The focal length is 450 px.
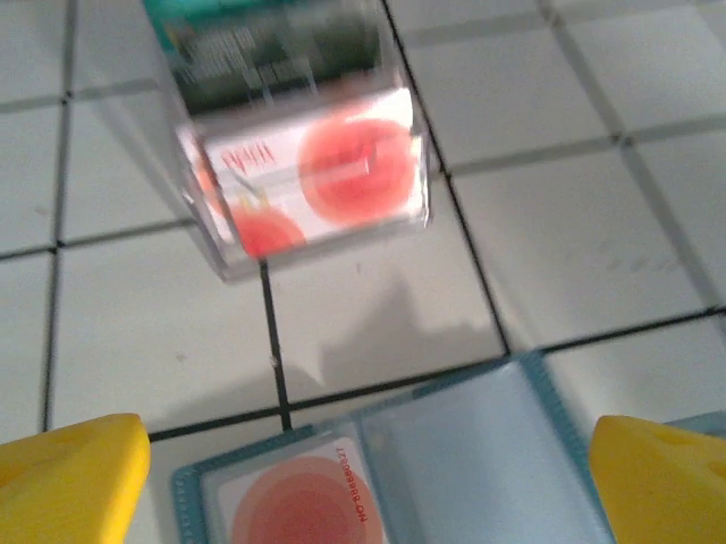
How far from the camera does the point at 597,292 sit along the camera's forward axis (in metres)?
0.206

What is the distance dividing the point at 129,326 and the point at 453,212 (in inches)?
6.40

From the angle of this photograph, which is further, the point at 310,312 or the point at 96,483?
the point at 310,312

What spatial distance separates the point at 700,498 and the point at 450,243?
0.526 ft

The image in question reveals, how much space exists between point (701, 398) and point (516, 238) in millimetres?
102

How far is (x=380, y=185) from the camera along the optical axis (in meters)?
0.200

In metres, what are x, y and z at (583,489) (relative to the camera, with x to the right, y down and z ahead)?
(0.084, 0.081, 0.168)

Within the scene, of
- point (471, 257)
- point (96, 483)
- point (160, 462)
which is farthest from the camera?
point (471, 257)

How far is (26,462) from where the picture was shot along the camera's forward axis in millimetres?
71

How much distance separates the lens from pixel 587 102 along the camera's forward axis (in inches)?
9.92

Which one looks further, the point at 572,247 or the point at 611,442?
the point at 572,247

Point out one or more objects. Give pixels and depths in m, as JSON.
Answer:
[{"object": "unfolded card holder", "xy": [477, 455], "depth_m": 0.176}]

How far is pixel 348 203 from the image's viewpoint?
0.201 meters

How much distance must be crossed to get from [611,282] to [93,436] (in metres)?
0.211

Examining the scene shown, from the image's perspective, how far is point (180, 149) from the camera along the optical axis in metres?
0.185

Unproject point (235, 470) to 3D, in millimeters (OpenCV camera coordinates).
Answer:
(-50, 78, 177)

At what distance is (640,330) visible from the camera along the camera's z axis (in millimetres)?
199

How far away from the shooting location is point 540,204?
226 millimetres
